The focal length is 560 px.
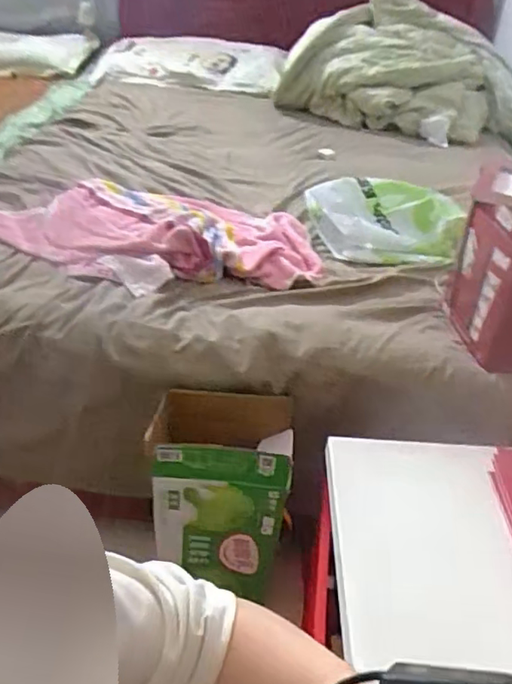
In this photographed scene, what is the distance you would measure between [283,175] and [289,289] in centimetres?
60.2

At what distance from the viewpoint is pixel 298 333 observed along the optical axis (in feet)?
2.682

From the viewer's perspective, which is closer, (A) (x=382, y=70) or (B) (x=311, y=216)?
(B) (x=311, y=216)

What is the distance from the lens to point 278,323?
32.90 inches

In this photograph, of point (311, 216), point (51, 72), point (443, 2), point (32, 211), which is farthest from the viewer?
point (443, 2)

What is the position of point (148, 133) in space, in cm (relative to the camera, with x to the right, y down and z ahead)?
(-31.1, -59.9, 164.2)

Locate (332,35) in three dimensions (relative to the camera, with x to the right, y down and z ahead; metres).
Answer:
(0.232, -0.924, 1.742)

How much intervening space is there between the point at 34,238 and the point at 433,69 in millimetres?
1313

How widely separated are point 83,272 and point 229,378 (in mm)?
350

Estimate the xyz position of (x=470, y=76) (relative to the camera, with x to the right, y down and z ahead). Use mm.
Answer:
(643, -792, 1720)

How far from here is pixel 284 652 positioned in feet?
1.154

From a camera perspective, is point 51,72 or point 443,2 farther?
point 443,2

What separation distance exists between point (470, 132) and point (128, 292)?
131.9cm

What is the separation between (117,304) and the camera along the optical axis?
2.882 feet

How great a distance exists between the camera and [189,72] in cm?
208.7

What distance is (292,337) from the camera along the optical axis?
2.674ft

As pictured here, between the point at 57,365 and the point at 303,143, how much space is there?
46.19 inches

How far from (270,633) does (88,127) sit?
1465 millimetres

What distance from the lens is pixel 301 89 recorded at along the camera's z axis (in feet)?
6.203

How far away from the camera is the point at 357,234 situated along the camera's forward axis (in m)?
1.117

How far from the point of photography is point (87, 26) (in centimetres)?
225.1

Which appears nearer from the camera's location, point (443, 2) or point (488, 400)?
point (488, 400)

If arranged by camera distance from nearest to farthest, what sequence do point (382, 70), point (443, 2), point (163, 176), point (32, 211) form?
point (32, 211)
point (163, 176)
point (382, 70)
point (443, 2)
